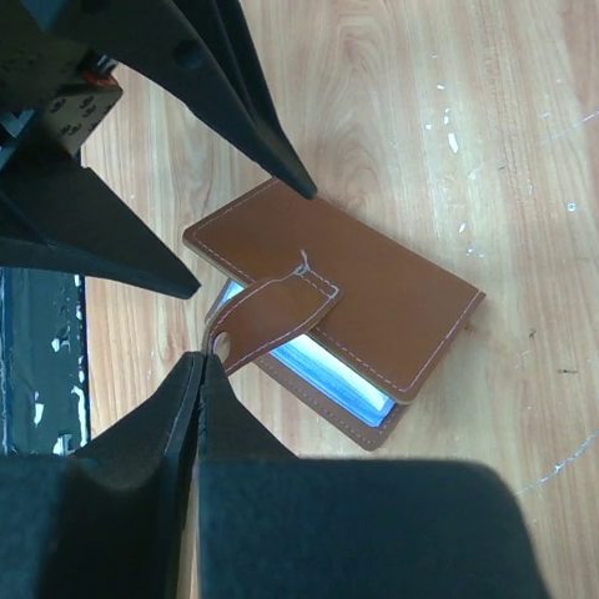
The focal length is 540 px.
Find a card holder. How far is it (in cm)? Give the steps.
Position in the image: (365, 348)
Opposite edges: (203, 218), (428, 373)
Span in the image = √((428 - 203)² + (373 - 218)²) = 273 px
True span ≈ 10.2 cm
Depth = focal length × true span / span in the image = 540 × 10.2 / 273 = 20.2 cm
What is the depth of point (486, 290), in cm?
22.3
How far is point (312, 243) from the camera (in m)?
0.217
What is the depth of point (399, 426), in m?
0.234
